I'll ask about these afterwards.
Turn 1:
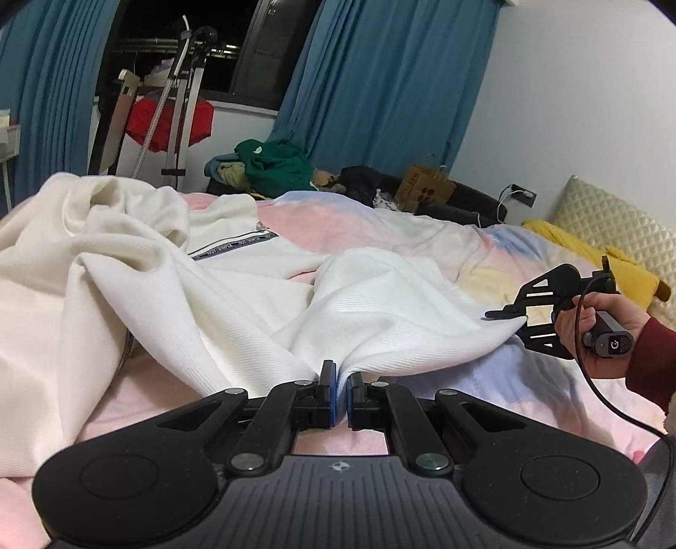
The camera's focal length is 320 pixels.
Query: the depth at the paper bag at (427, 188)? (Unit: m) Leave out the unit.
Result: 1.94
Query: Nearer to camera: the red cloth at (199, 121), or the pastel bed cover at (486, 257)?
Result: pastel bed cover
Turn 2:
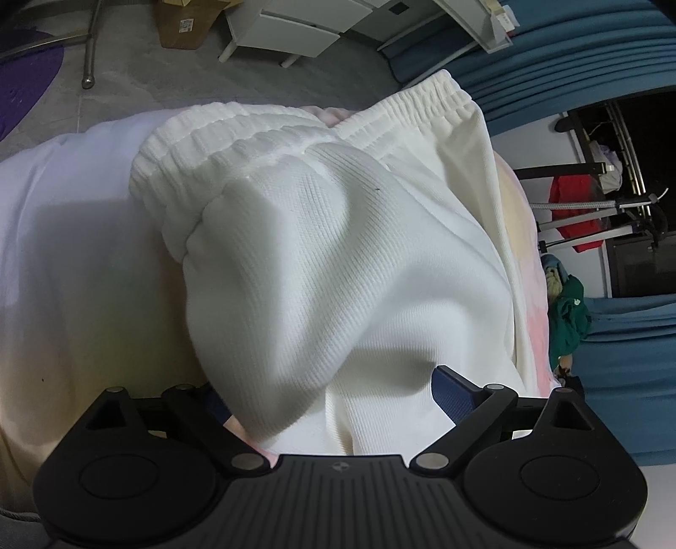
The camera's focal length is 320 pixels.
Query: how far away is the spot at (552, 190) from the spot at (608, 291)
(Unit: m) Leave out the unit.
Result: 0.79
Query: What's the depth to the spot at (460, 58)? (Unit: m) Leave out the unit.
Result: 1.35
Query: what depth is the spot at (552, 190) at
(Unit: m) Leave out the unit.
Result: 1.16
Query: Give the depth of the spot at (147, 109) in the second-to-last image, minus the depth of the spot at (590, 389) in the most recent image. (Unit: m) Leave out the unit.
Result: -0.59
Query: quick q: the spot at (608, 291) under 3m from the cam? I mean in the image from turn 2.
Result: yes
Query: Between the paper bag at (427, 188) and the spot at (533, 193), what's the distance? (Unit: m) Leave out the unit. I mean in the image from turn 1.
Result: 0.70
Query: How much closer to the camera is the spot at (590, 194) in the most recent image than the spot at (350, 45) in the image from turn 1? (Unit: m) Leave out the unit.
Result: 0.41
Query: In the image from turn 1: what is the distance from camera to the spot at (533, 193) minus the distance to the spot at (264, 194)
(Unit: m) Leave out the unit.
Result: 0.34
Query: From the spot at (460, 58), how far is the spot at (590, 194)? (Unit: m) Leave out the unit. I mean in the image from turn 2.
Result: 1.06
